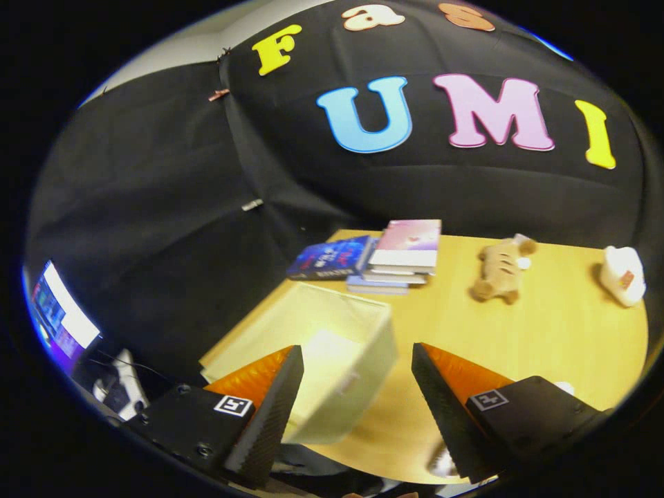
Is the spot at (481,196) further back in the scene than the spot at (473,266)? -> Yes.
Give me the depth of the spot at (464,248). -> 59.2 centimeters.
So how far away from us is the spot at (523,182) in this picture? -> 48.7 centimeters.
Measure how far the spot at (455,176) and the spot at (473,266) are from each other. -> 34.2 centimeters.
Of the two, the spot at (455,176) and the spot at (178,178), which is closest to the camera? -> The spot at (455,176).
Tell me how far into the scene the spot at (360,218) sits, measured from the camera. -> 93.9 centimeters.
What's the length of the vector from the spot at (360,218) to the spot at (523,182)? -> 65.5 centimeters.
